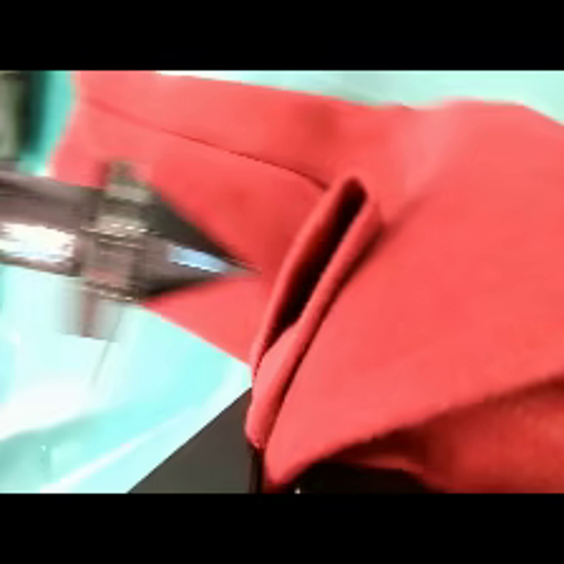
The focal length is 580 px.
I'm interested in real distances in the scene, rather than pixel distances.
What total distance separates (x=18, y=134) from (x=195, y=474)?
64.9 centimetres

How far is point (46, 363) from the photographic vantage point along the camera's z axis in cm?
65.4

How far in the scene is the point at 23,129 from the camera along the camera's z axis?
66.7cm

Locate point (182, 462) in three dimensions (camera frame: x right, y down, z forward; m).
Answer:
(-0.012, 0.029, 0.114)

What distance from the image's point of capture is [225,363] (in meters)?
0.501

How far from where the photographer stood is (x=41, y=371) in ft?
2.162

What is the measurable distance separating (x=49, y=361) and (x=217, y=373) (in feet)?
0.801

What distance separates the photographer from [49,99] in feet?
2.123

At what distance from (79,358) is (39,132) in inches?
10.40

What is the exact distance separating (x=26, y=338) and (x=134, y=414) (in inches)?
7.63

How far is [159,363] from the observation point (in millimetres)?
548

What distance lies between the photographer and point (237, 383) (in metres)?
0.492

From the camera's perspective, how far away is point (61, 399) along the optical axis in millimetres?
637

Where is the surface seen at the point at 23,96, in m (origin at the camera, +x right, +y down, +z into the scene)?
(-0.252, -0.247, 0.661)

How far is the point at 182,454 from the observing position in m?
0.118

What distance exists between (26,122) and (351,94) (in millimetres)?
410

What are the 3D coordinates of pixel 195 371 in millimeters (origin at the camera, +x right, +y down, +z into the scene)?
(-45, 52, 522)
